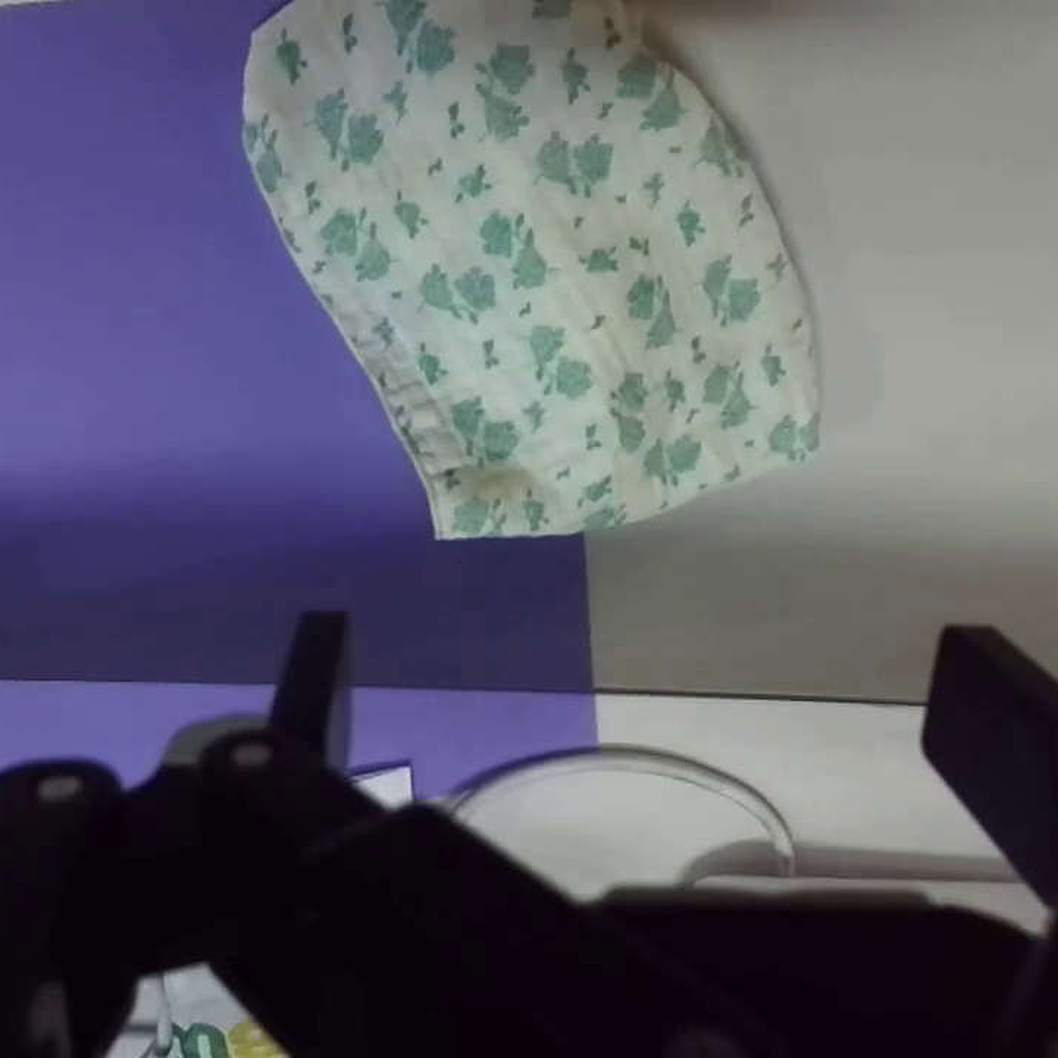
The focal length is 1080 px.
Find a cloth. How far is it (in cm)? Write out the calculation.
Pixel: (519, 207)
Opposite edges: (336, 321), (740, 147)
Size in the image = sqrt((740 - 336)^2 + (321 - 147)^2) = 440 px
True size: about 14.9 cm
Distance = focal length * true size / size in the image = 1080 * 14.9 / 440 = 36.6 cm
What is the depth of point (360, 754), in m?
0.463
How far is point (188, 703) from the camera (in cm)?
43.7
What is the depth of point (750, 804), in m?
0.512
